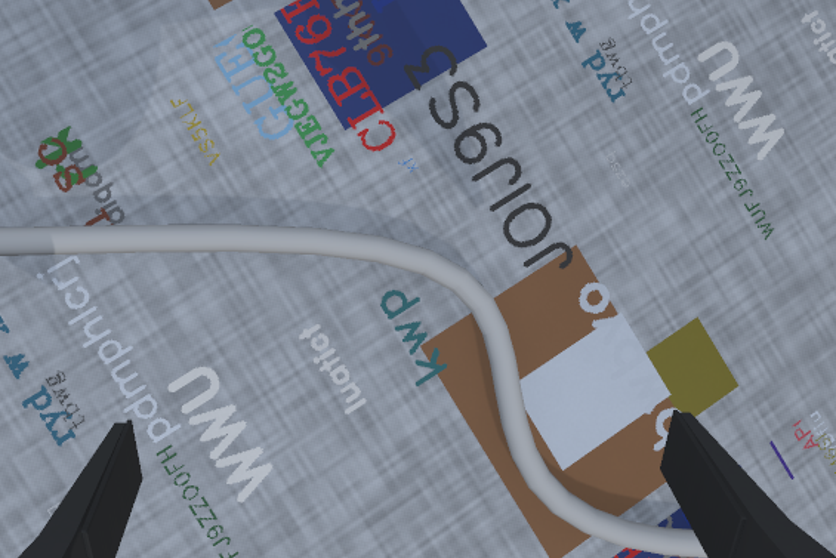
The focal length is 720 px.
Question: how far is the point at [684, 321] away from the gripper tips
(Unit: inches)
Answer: 3.8 inches.

